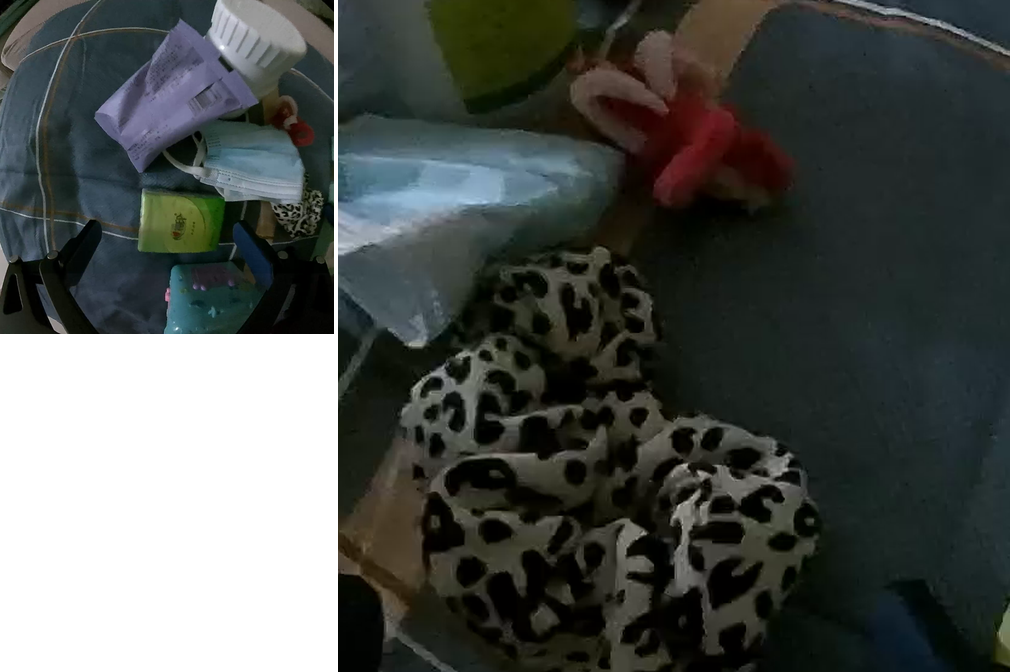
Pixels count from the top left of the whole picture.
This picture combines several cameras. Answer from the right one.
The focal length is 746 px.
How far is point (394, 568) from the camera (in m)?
0.143
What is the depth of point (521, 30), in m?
0.175
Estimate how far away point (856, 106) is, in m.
0.182
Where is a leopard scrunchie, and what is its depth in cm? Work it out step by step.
Position in the image: (607, 498)
Opposite edges: (438, 365), (777, 618)
Span in pixels = √((777 − 438)² + (618 − 365)²) = 423 px
True span ≈ 7.1 cm
Depth = focal length × true span / span in pixels = 746 × 7.1 / 423 = 12.5 cm
